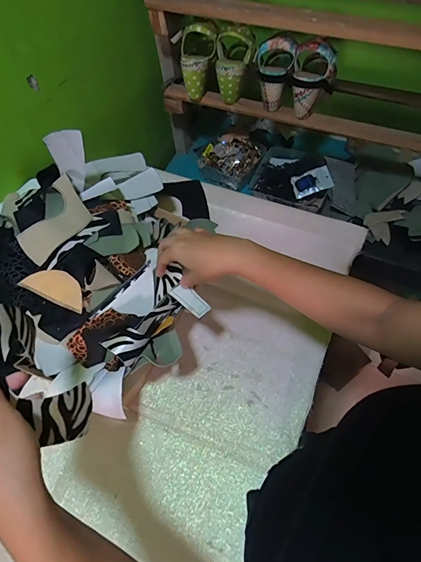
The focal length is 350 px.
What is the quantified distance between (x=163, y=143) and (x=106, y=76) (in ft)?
0.882

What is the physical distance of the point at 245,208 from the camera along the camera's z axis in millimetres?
775

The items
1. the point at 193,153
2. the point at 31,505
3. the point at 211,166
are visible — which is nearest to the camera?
the point at 31,505

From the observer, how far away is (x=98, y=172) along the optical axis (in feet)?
2.287

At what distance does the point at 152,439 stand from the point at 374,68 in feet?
3.437

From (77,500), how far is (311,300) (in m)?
0.447

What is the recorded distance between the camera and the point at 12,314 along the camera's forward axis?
35.1 cm

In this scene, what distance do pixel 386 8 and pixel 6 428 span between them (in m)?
0.994

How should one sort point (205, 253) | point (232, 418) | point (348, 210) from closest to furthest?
point (205, 253) → point (232, 418) → point (348, 210)

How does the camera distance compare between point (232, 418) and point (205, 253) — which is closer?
point (205, 253)

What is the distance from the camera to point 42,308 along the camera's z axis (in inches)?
21.04

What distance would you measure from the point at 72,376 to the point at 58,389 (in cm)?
2.5

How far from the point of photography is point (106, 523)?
51.9cm

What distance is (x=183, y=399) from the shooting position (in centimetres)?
59.8

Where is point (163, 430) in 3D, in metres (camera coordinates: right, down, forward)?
(-0.075, 0.239, 0.575)

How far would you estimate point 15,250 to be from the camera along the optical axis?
1.768ft

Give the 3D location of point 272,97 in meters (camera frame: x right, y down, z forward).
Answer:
(0.135, -0.403, 0.750)

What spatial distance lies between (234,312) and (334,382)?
82.0 centimetres

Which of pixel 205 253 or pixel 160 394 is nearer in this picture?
pixel 205 253

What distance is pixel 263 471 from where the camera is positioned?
21.25 inches

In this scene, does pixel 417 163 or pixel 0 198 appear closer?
pixel 0 198

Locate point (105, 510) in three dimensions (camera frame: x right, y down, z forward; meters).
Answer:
(-0.153, 0.334, 0.529)

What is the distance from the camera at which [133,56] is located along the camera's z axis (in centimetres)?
83.6
